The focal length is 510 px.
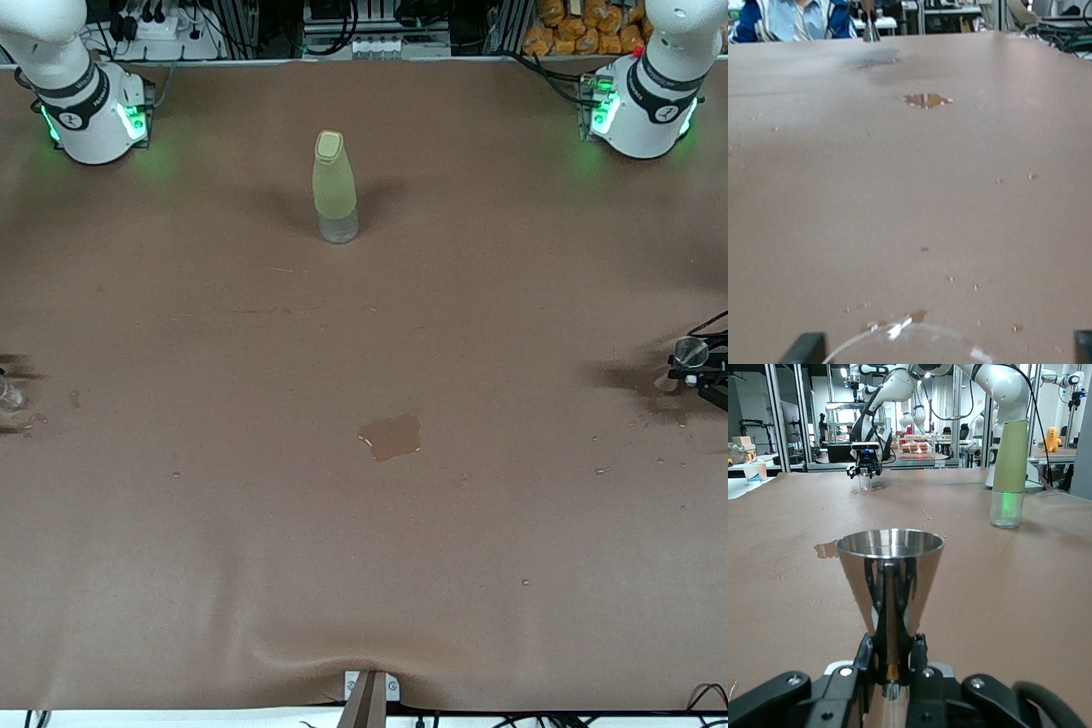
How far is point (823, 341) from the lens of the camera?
0.159m

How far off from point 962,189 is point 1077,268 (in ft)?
0.489

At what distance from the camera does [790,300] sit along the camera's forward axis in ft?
0.973

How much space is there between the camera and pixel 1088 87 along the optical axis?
0.802m

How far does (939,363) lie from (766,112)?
0.592 meters

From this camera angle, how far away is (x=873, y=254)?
1.109ft

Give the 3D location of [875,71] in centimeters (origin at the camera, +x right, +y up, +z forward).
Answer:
(-6.8, 22.7, 105.8)

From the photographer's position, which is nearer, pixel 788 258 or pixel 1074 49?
pixel 788 258

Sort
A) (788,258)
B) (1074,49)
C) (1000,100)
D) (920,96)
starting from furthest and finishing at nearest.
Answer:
1. (1074,49)
2. (920,96)
3. (1000,100)
4. (788,258)

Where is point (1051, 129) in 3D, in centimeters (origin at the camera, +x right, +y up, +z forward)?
(16.6, 6.2, 57.9)

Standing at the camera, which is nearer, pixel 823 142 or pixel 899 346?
pixel 899 346

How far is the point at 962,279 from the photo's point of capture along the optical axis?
299 mm

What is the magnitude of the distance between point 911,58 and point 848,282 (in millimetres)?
1001

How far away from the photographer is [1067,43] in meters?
1.323

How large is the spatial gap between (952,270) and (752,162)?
0.301m

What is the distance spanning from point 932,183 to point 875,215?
7.2 centimetres

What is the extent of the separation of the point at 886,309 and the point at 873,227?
102mm

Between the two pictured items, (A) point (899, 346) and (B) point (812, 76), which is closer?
(A) point (899, 346)

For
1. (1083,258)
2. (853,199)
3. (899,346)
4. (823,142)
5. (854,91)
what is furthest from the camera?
(854,91)

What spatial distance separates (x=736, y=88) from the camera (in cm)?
94.5

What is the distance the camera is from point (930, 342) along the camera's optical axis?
24.8 cm

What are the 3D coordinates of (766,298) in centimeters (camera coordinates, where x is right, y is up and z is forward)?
(-7.8, -6.5, 30.0)

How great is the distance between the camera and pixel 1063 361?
0.749 feet
